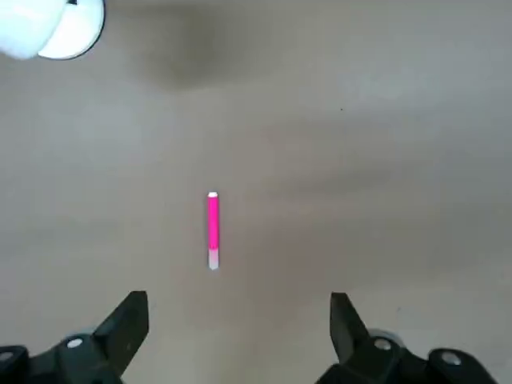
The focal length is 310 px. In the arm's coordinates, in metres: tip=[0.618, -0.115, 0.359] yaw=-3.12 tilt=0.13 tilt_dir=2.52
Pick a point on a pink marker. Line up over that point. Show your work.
Pink marker: at (212, 196)
Spot straight below the gripper: (232, 182)
Error right in the picture ≈ -0.033 m
Error up in the picture ≈ -0.021 m
Picture right, in the arm's axes = (cos(yaw), sin(yaw)) = (cos(-3.12), sin(-3.12)) = (-1.000, -0.022)
Picture up, in the arm's axes = (-sin(yaw), cos(yaw)) = (0.022, -1.000)
Move = error right × picture right + error up × picture up = -0.033 × (-1.000, -0.022) + (-0.021) × (0.022, -1.000) = (0.033, 0.022) m
Goal = tip + move = (0.618, -0.115) + (0.033, 0.022) = (0.651, -0.093) m
Length of the move = √(0.033² + 0.022²) = 0.040 m
Lined up before the move (within 0.02 m)? 0.040 ≥ 0.02, so no
